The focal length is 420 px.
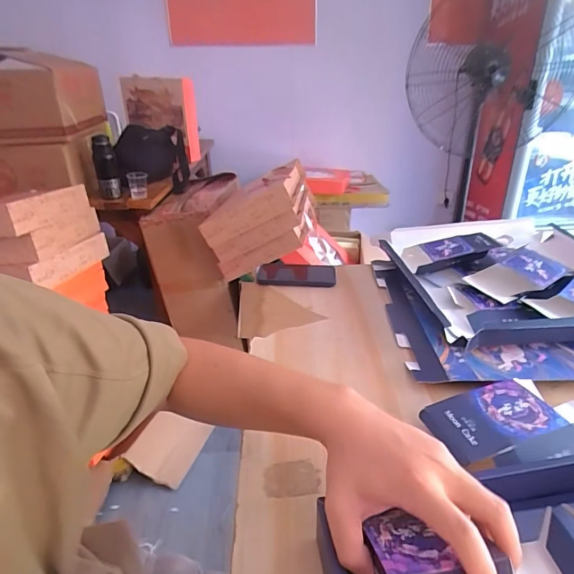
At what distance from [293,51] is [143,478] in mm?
1678

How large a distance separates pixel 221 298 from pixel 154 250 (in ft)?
0.96

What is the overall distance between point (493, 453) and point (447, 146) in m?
1.41

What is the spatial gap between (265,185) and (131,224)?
50.2 centimetres

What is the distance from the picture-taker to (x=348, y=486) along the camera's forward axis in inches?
13.06

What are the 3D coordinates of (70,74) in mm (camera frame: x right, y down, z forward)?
(-622, -610, 1196)

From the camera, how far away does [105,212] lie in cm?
144.2

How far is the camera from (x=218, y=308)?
5.128 feet

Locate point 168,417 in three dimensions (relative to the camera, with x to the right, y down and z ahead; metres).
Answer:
(-0.359, 0.396, 1.282)

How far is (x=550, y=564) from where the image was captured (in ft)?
1.16

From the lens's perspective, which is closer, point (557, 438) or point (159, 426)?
point (557, 438)

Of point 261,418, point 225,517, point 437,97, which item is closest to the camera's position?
point 261,418

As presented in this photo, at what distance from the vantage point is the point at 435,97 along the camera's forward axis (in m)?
1.43

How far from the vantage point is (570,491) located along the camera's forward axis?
0.39 m

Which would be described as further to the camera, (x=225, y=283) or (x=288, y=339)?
(x=225, y=283)

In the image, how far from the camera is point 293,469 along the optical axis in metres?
0.46

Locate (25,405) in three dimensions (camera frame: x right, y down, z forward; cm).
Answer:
(-18.2, 8.2, 29.7)

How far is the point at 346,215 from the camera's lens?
2229mm

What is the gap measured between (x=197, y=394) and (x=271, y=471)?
0.12 m

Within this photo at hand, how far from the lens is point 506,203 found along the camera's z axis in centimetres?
200.5

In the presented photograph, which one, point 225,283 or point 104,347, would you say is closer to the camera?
point 104,347

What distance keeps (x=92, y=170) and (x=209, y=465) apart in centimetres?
102.9

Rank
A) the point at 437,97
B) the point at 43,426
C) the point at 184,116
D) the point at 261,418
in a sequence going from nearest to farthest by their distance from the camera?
the point at 43,426
the point at 261,418
the point at 437,97
the point at 184,116
